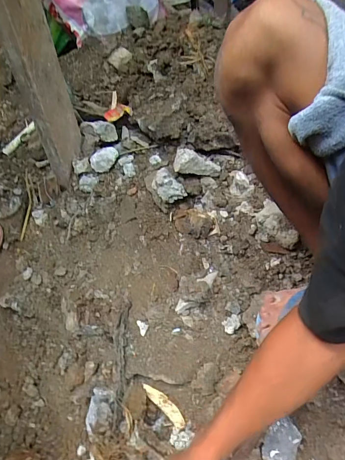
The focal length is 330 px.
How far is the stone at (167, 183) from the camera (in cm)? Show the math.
Edge pixels: (157, 170), (180, 200)
True span ≈ 7.8 cm
Span in the image = √((180 - 157)² + (200 - 170)²) = 38 px
Distance = focal length × true span / span in the image = 330 × 7.8 / 38 = 67.7 cm
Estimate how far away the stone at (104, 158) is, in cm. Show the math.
Edge pixels: (89, 159), (117, 159)
True span ≈ 6.8 cm
Span in the image = 117 - 89 = 28 px
Distance = focal length × true span / span in the image = 330 × 6.8 / 28 = 80.1 cm
